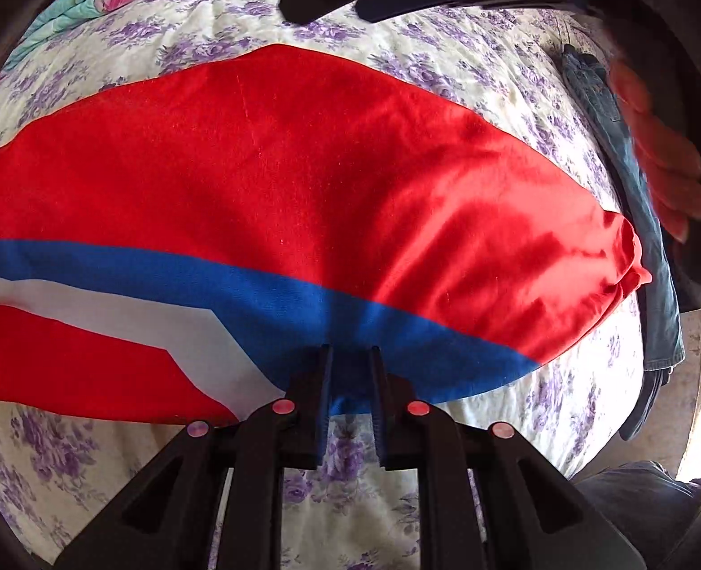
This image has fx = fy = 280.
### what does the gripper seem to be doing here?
it looks like it's handling a piece of clothing, maybe to fold or straighten it.

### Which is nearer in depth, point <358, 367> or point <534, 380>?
point <358, 367>

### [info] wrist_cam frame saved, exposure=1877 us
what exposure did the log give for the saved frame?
1877 us

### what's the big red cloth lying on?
a white sheet with purple flowers

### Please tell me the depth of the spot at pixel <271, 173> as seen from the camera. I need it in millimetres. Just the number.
111

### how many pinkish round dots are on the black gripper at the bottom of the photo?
there are four pinkish dots on it.

